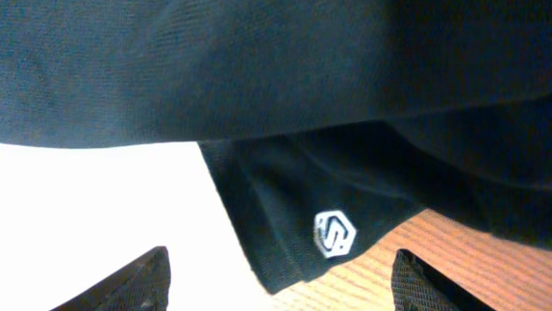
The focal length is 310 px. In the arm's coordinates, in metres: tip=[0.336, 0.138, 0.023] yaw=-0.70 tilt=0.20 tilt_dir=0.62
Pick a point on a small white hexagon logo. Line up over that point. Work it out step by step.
Small white hexagon logo: pixel (335, 229)
Going straight down, the gripper lands at: (278, 245)
Offset right in the image ≈ 0.020 m
Offset up in the image ≈ 0.005 m
Image right, in the arm's axes = (cos(yaw), sin(yaw)) = (cos(-0.70), sin(-0.70)) = (0.765, -0.644)
Image up, in the arm's axes = (-sin(yaw), cos(yaw)) = (0.644, 0.765)
Move = offset right × image right + offset up × image up = 0.020 × (0.765, -0.644) + 0.005 × (0.644, 0.765) = (0.019, -0.009) m
Target = tip + move = (0.336, 0.138) + (0.019, -0.009) = (0.355, 0.129) m
Distance to move = √(0.019² + (-0.009)²) = 0.021 m
Lined up before moving (within 0.02 m)? 0.021 ≥ 0.02, so no
